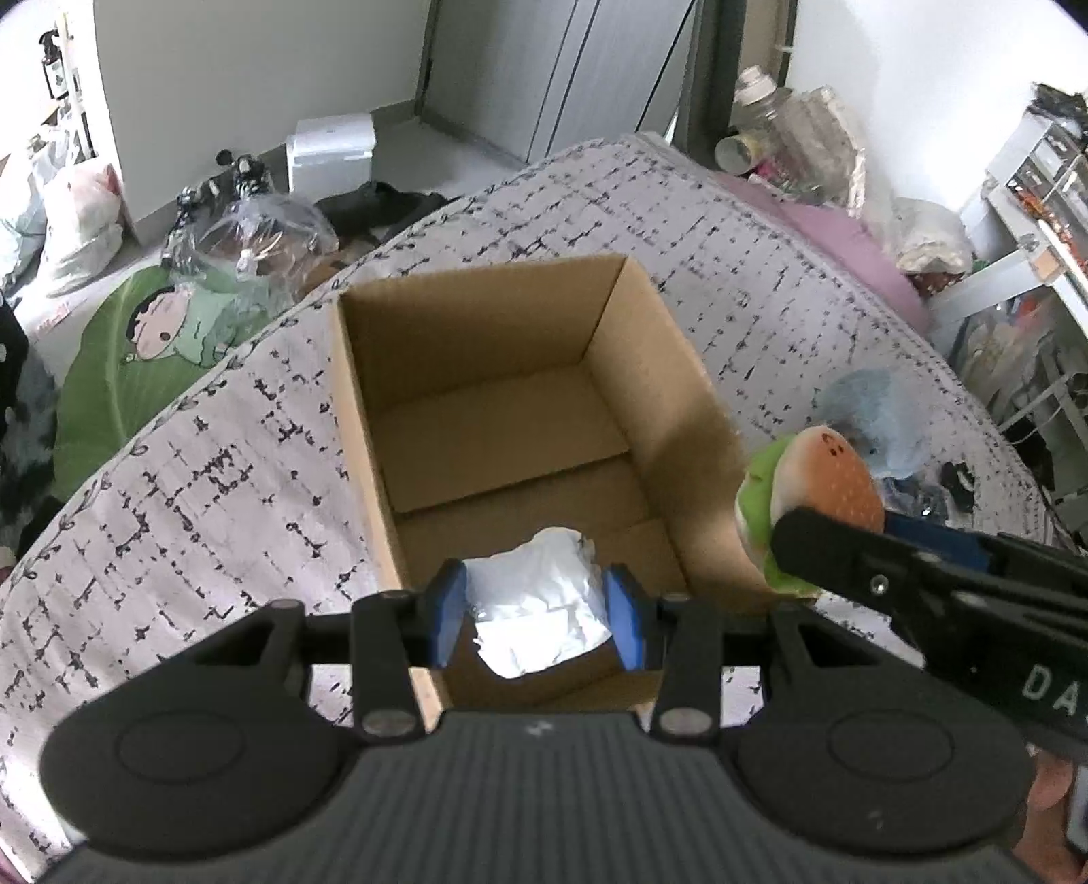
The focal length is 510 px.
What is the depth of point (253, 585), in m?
0.225
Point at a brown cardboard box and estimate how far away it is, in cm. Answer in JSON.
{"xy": [511, 400], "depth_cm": 30.3}
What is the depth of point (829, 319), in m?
0.436
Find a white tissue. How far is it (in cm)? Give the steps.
Location: (534, 596)
Edges: (521, 545), (553, 664)
Size in the image = sqrt((553 - 521)^2 + (664 - 545)^2) = 123 px
Actual size: about 3.7 cm
Distance = focal length * actual size / size in the image = 510 * 3.7 / 123 = 15.3 cm
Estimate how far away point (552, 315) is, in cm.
26.8
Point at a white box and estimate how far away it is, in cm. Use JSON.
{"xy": [330, 151], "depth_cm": 91.9}
